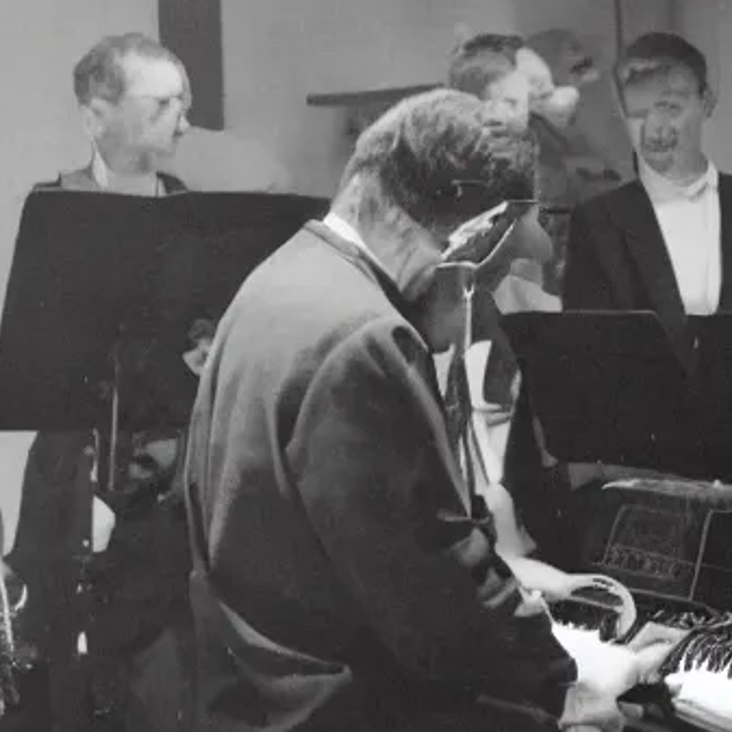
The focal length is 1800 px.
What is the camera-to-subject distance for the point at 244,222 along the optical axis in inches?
114

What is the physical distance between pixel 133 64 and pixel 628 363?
941 millimetres

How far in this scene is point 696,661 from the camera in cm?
263

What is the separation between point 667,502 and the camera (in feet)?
9.35

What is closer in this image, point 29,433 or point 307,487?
point 307,487

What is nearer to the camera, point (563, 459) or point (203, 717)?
point (203, 717)

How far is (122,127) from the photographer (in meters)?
2.94

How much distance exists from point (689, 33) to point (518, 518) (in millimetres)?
888

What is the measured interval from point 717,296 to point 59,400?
1129 mm

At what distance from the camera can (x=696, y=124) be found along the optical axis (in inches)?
122

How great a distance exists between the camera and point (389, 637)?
2.25m

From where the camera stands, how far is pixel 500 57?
3.03m

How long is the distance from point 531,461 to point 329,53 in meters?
0.75

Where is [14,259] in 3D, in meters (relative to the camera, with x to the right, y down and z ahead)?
(-0.56, -0.17, 2.92)

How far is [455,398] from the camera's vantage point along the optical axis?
116 inches

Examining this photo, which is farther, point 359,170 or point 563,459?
point 563,459

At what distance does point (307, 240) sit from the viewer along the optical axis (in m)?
2.40

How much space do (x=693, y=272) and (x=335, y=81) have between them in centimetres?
70

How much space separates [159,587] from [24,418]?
14.8 inches

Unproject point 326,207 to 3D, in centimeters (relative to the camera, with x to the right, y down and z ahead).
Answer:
(-6, -26, 292)

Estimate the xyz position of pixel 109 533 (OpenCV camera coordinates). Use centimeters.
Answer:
(-43, 28, 307)
